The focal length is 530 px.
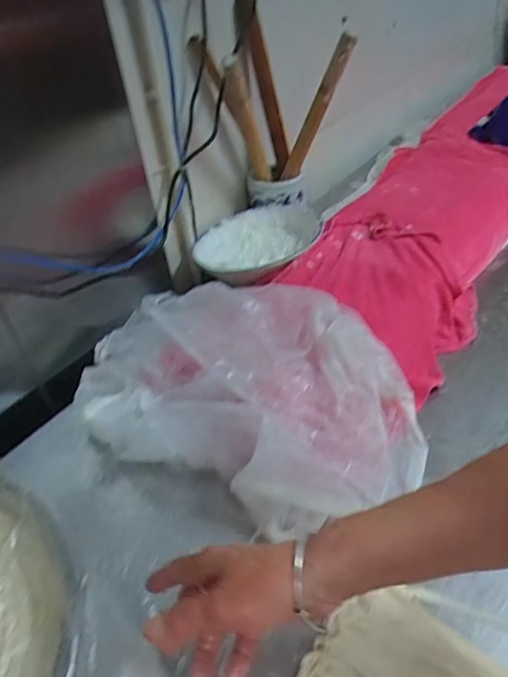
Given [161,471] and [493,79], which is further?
[493,79]

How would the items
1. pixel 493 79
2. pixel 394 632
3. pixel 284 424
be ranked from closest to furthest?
pixel 394 632, pixel 284 424, pixel 493 79

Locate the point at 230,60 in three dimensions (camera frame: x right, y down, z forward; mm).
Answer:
(-33, -396, 756)

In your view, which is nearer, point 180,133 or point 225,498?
point 225,498

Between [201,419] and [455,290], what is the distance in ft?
1.48

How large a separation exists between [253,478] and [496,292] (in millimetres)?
509

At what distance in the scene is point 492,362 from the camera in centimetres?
70.8

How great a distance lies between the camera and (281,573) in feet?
1.13

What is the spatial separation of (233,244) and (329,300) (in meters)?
0.33

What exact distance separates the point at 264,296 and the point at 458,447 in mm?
293

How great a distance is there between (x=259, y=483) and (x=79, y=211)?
20.30 inches

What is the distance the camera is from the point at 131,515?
0.59 m

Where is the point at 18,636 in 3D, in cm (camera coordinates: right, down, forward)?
(-18.2, 23.0, 41.0)

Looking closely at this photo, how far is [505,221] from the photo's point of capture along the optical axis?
97.7 centimetres

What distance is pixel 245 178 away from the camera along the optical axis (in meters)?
0.92

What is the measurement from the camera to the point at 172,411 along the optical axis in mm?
584

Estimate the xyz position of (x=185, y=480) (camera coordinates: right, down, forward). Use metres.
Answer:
(-0.078, 0.162, 0.603)

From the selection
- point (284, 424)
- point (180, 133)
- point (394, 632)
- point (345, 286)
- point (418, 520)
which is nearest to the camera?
point (418, 520)

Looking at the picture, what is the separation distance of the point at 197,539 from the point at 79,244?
19.95 inches

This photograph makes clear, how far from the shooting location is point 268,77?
0.86m

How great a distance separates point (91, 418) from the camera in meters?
0.62

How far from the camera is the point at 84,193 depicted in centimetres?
79.1

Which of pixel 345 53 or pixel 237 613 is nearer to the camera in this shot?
pixel 237 613
